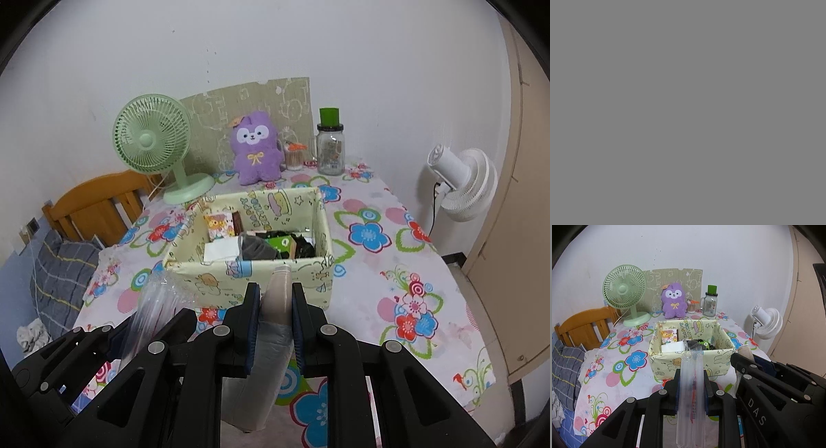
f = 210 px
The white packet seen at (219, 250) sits thirty centimetres from the camera.
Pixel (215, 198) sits thirty-three centimetres from the camera.
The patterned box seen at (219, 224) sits thirty-two centimetres from the camera.
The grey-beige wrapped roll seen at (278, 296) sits eleven centimetres from the camera.
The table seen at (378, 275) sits twenty-nine centimetres from the camera.
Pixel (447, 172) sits fifty centimetres from the camera.
